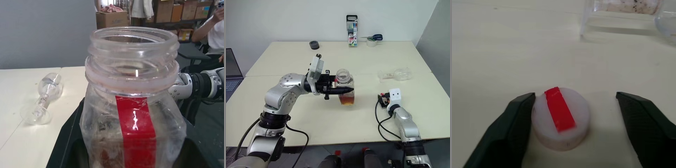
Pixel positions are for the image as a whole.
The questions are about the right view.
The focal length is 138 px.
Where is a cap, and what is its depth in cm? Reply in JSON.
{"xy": [560, 117], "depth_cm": 8.9}
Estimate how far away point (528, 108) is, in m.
0.080
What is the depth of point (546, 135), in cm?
8.3
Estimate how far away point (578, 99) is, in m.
0.101
